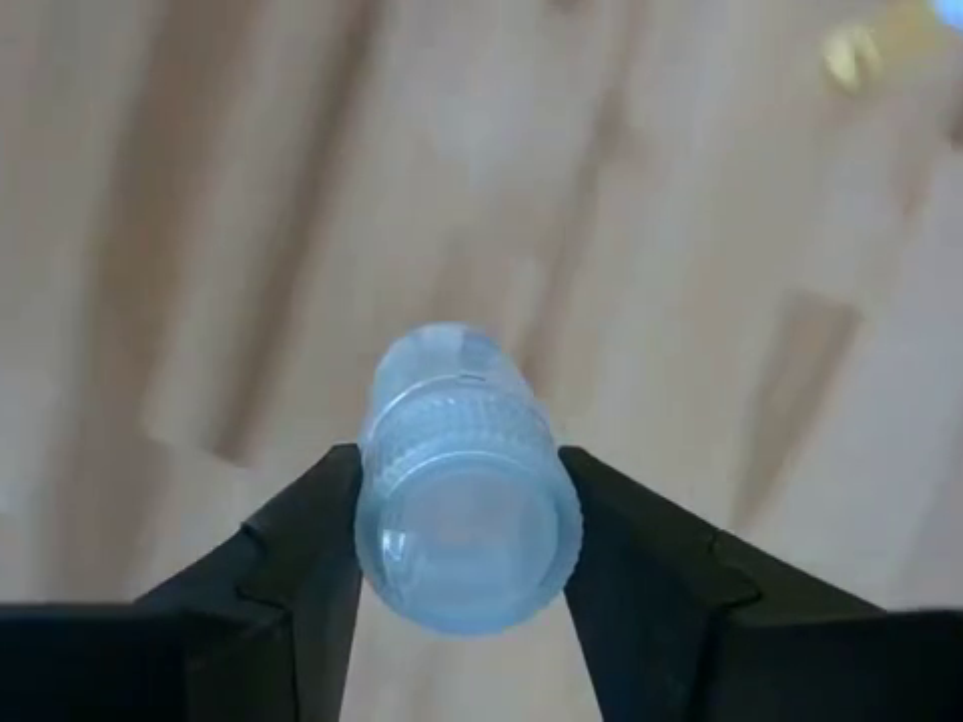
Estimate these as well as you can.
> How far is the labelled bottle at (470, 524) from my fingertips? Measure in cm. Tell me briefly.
Something like 2.2 cm.
